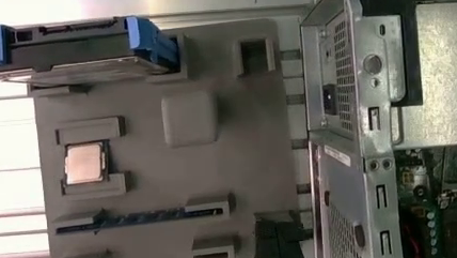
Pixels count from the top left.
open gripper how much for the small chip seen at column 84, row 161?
3.4cm.
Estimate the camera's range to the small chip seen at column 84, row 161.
35.6cm.
